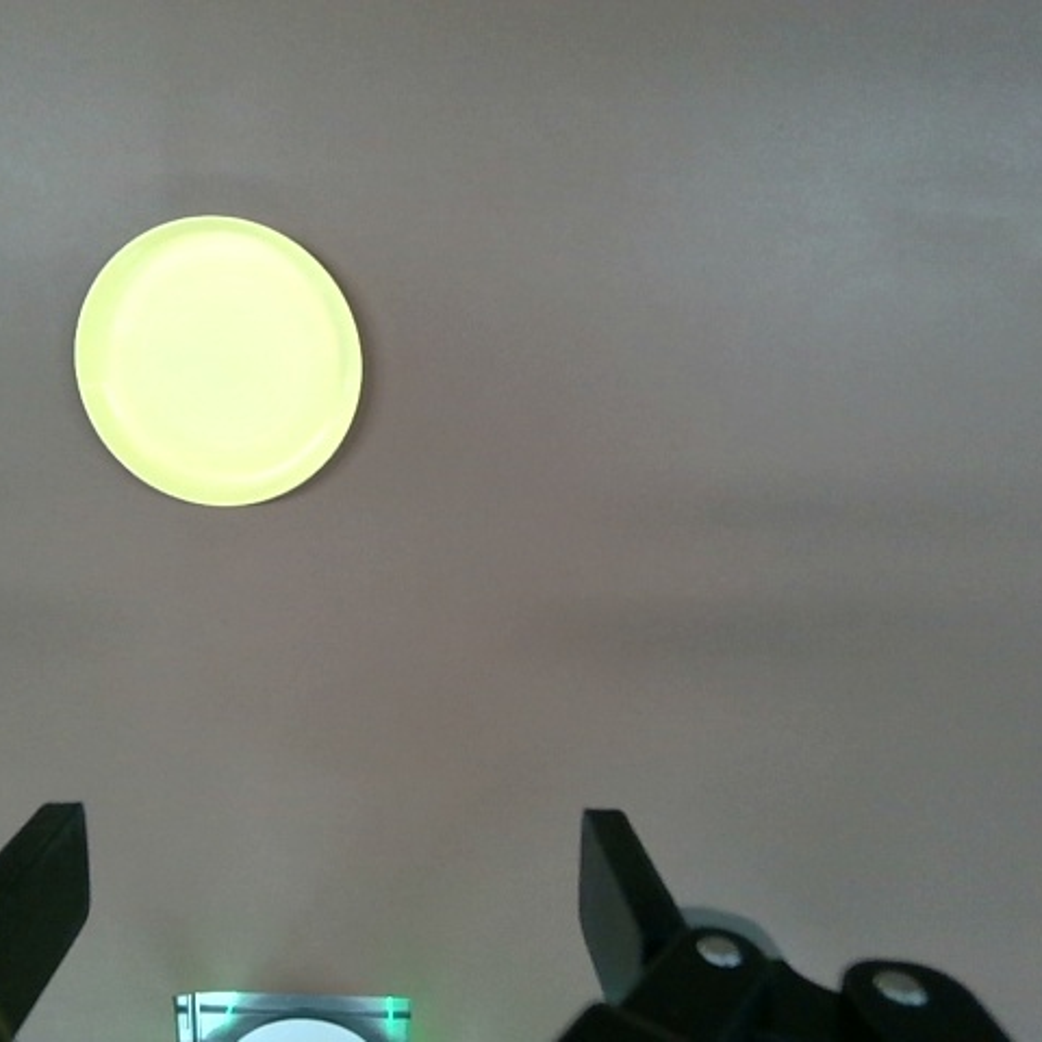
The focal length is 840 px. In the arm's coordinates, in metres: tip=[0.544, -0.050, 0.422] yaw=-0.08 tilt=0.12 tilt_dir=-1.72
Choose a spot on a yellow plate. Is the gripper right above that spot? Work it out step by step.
Yellow plate: pixel (215, 337)
Going straight down, the gripper lands at: (381, 466)
Error right in the picture ~ -0.108 m
Error up in the picture ~ 0.089 m
Picture right, in the arm's axes = (cos(yaw), sin(yaw)) = (cos(-0.08), sin(-0.08)) = (0.997, -0.080)
Picture up, in the arm's axes = (-sin(yaw), cos(yaw)) = (0.080, 0.997)
Move = error right * picture right + error up * picture up = -0.108 * (0.997, -0.080) + 0.089 * (0.080, 0.997) = (-0.101, 0.097) m
Goal = tip + move = (0.544, -0.050) + (-0.101, 0.097) = (0.443, 0.047) m
Length of the move = sqrt((-0.101)**2 + 0.097**2) = 0.140 m
Lined up (within 0.02 m)? 0.140 >= 0.02, so no
